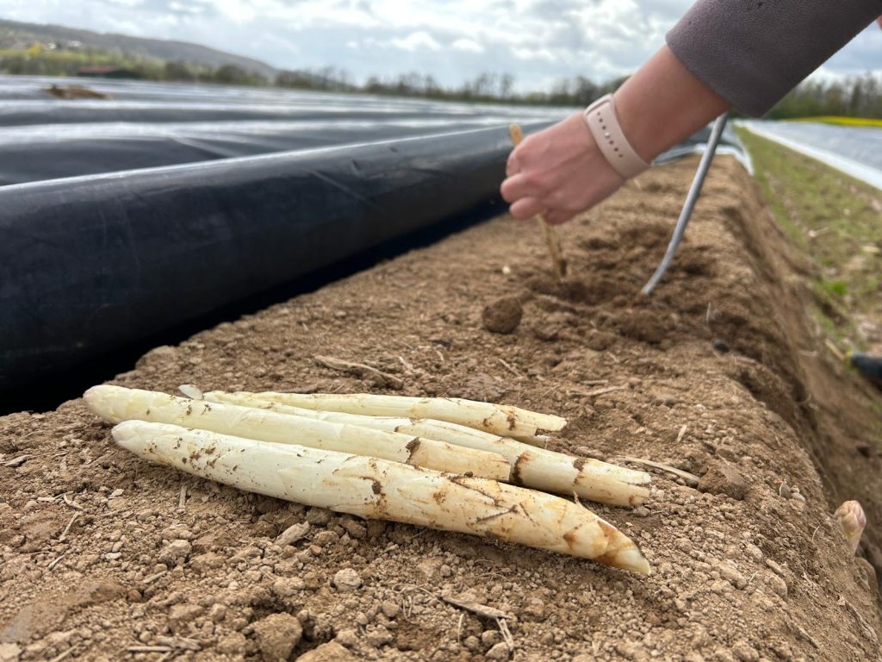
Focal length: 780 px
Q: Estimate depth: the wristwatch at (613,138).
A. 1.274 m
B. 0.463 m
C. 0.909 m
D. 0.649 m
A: D.
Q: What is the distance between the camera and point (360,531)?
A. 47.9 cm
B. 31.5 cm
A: A.
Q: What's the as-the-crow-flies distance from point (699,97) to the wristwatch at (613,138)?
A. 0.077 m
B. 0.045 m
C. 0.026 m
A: A.
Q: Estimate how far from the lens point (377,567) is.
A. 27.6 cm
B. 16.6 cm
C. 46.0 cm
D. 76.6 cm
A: C.
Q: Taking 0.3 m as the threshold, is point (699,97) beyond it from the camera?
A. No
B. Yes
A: B.
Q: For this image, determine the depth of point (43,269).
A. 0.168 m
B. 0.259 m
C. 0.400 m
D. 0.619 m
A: D.
